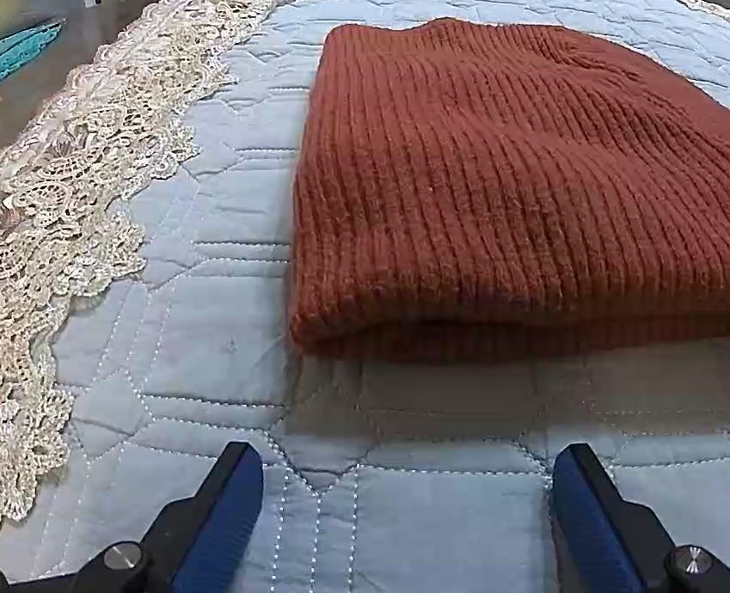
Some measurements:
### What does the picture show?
A gripper faces a reddish-brown ribbed knit item lying on a pale blue quilted cloth with lace trim.

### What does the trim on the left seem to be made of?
Lace fabric

### How much deeper does pixel (184, 21) sit in the image than pixel (318, 277) (cm)? A rough figure will do.
26 centimetres

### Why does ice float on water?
Ice is less dense than liquid water because water expands as it freezes.

### Given pixel (154, 256) and pixel (200, 58), return the one closer to the camera.
Pixel (154, 256)

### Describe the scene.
A rust-coloured ribbed knit item, which looks like a beanie, lies flat on a light blue quilted cloth with cream lace along its edge. Two dark gripper fingers with blue inner pads reach in from the bottom of the view. Part of something teal shows in the top left corner.

### Camera distance of the sweater at (550, 184) (cm)? A rough figure will do.
13 centimetres

### Along the viewing direction, how far away is pixel (15, 321) (cm)? A rough figure will do.
16 centimetres

